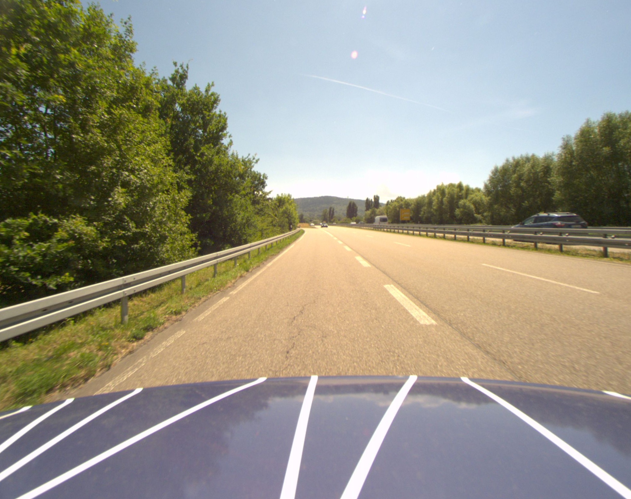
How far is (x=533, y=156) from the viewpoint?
4348cm

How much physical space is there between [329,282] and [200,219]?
7164 mm

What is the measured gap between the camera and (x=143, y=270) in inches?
289

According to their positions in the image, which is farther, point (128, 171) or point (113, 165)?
point (128, 171)

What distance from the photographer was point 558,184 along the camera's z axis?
34697 mm

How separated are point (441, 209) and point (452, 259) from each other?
52.7 meters

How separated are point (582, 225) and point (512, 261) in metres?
6.67

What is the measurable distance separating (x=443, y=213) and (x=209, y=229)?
5752 cm

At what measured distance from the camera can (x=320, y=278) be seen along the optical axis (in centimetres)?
874

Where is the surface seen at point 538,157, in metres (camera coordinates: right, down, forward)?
(30.23, -12.59, 39.13)

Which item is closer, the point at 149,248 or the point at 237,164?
the point at 149,248

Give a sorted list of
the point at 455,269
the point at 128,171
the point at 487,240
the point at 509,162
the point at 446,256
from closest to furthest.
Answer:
1. the point at 128,171
2. the point at 455,269
3. the point at 446,256
4. the point at 487,240
5. the point at 509,162

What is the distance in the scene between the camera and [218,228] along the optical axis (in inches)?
558

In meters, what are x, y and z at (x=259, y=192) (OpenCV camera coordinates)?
(-6.18, -6.30, 31.63)

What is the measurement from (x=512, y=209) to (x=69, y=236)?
49.0 m

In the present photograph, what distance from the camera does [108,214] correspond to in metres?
6.41

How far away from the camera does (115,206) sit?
6.38 meters

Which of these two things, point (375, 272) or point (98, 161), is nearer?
point (98, 161)

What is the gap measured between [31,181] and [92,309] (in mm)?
3472

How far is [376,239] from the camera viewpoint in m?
26.3

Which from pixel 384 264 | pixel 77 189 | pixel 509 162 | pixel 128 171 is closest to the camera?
pixel 77 189

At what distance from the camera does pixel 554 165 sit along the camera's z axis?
32017 mm

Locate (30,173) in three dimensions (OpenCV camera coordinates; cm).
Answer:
(-471, -125, 472)
